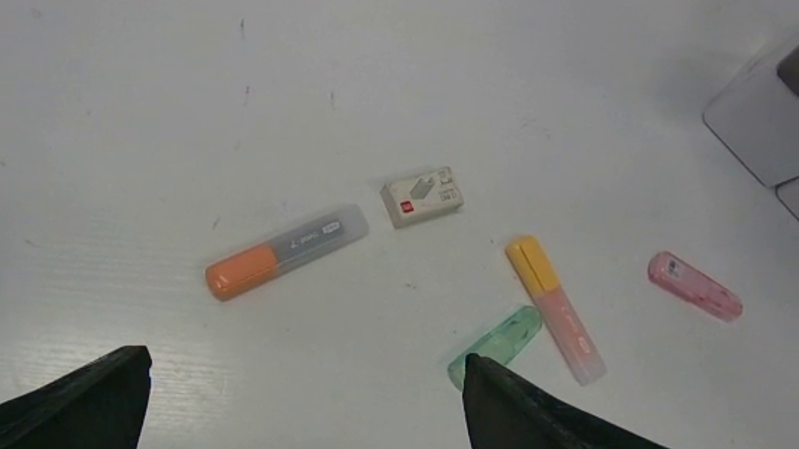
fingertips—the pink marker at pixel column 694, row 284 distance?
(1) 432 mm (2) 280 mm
1
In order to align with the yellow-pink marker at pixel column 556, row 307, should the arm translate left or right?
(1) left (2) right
2
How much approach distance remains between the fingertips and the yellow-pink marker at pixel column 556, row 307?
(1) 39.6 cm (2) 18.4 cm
2
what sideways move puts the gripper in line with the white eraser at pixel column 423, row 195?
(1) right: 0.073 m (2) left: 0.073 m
1
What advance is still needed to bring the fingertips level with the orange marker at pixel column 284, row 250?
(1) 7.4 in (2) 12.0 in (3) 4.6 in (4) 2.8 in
1
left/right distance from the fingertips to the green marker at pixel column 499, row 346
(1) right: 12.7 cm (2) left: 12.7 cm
1
